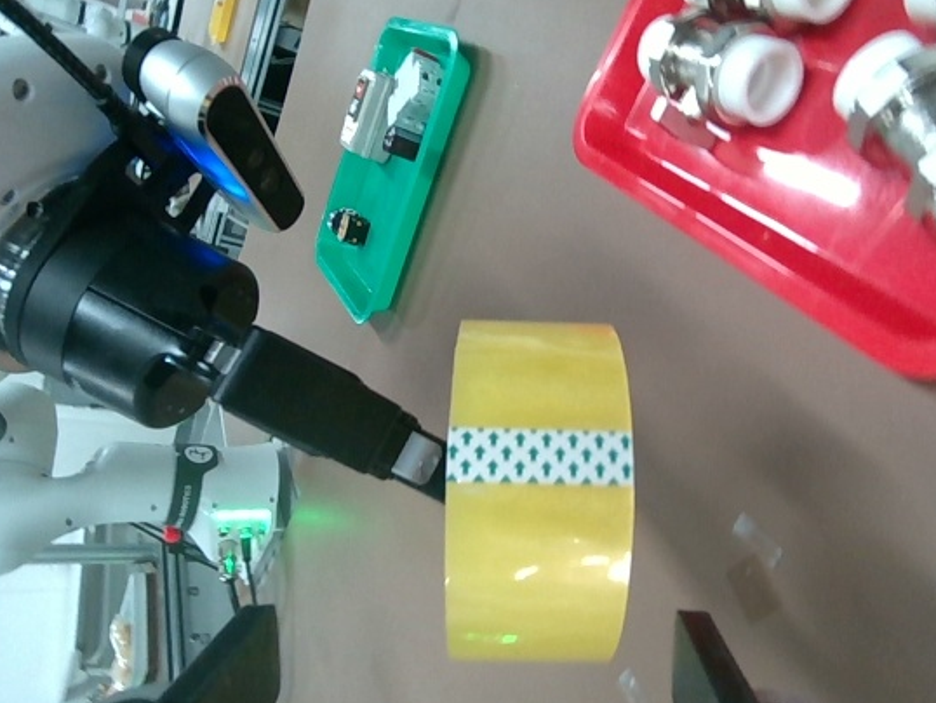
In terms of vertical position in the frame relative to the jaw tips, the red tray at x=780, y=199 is further up.
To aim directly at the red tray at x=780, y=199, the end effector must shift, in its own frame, up.
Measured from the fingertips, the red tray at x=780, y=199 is 11.6 inches away.
